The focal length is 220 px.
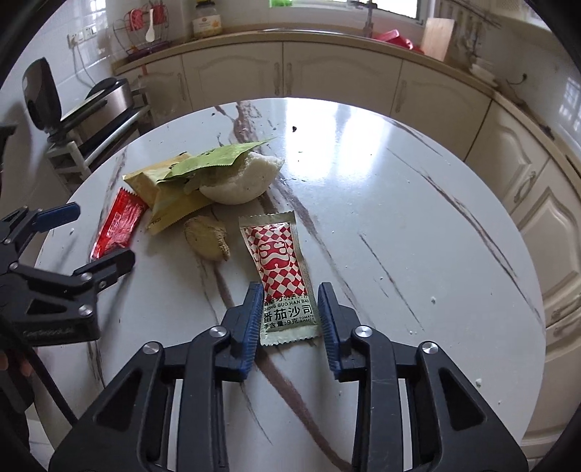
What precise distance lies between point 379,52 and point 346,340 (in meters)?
0.840

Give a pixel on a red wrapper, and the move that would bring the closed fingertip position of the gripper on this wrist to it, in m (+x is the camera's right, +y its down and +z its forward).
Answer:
[118,225], offset (-0.137, -0.045, 0.014)

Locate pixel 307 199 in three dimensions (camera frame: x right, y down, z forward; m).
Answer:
(0.015, -0.028, 0.171)

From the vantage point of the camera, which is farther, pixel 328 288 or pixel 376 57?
pixel 376 57

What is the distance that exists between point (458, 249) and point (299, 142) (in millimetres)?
182

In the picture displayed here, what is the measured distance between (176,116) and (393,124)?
0.957 meters

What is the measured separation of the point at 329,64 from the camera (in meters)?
0.600

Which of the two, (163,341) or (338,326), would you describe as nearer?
(338,326)

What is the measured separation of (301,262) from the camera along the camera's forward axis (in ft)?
0.452

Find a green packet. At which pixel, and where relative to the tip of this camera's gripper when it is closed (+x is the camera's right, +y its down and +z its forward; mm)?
[214,159], offset (-49, -87, 8)

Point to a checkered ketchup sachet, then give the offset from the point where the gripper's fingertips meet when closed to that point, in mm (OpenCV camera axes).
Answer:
[281, 272], offset (-4, -15, -1)

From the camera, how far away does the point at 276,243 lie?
0.138 metres

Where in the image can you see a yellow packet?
[163,189]

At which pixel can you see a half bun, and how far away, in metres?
(239, 178), 0.134 metres

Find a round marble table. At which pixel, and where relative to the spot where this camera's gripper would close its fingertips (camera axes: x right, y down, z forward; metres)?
(417, 203), offset (0.112, -0.065, 0.041)

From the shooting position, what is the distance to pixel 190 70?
66.2 centimetres

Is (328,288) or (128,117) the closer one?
(328,288)

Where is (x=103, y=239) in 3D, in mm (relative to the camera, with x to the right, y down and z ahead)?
(-142, 3, 131)

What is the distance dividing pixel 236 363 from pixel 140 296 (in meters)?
0.100

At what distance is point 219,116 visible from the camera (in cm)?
26.9

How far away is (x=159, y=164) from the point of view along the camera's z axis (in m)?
0.194

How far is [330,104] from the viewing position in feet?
0.947

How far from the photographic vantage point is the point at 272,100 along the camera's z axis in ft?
0.983
